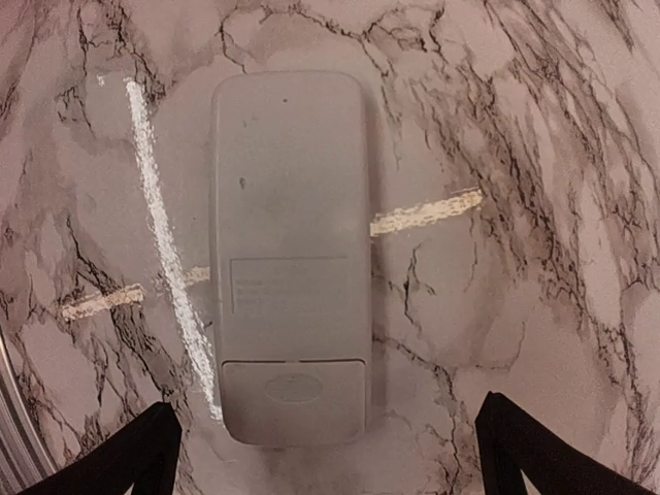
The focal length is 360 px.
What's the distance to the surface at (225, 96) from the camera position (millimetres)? ~112 millimetres
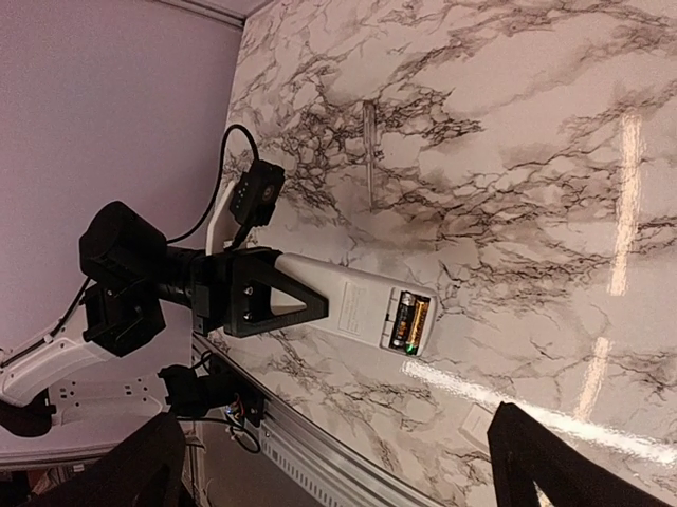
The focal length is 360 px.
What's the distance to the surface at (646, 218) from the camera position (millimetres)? ~199 millimetres
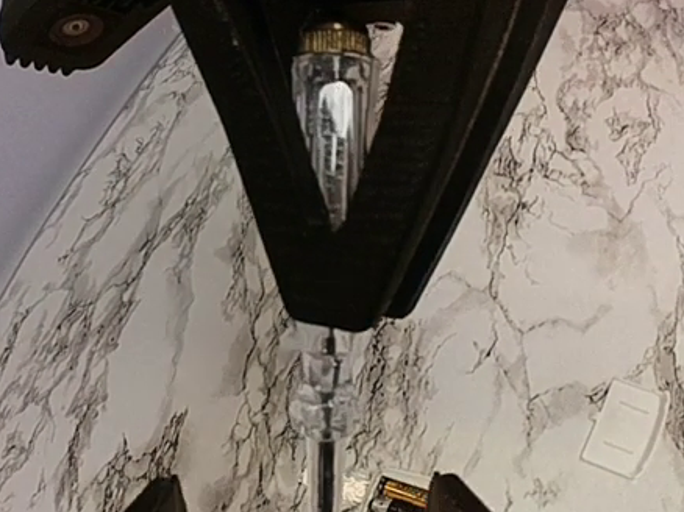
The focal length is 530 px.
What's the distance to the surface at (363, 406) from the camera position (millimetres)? ~307 millimetres
